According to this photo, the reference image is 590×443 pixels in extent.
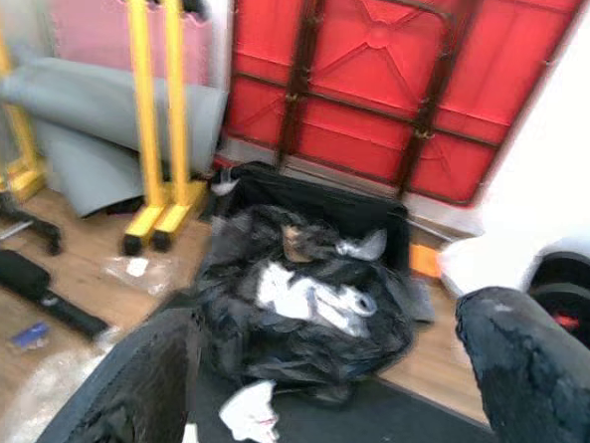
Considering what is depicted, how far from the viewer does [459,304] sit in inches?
4.38

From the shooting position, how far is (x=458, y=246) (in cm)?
123.4

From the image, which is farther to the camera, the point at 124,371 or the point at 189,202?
the point at 189,202

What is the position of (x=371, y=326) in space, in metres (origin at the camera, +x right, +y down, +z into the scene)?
(0.180, 0.245, 0.953)

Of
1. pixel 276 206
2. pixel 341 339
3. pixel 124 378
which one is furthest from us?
pixel 276 206

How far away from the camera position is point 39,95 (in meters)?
1.095

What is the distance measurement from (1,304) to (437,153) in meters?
1.246

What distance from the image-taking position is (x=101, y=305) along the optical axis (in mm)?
1045

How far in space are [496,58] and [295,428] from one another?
3.324ft

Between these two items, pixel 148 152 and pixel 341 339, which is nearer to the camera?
pixel 341 339

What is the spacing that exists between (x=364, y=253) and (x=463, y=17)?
62.0 cm

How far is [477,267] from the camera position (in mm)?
1185

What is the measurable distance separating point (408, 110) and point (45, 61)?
3.541 feet

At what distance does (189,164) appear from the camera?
1.256 meters

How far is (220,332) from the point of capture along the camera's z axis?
867mm

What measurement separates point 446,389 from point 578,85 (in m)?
0.864

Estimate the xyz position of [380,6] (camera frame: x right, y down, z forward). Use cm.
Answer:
(22.0, -55.1, 103.0)

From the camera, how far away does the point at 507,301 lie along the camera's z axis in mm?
88

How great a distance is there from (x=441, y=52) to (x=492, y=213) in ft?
1.661

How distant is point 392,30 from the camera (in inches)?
41.46

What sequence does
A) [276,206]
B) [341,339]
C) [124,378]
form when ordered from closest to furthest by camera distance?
[124,378], [341,339], [276,206]

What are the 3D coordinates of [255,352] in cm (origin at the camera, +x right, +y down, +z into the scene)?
(-8.6, 28.5, 88.1)

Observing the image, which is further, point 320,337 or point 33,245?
point 33,245
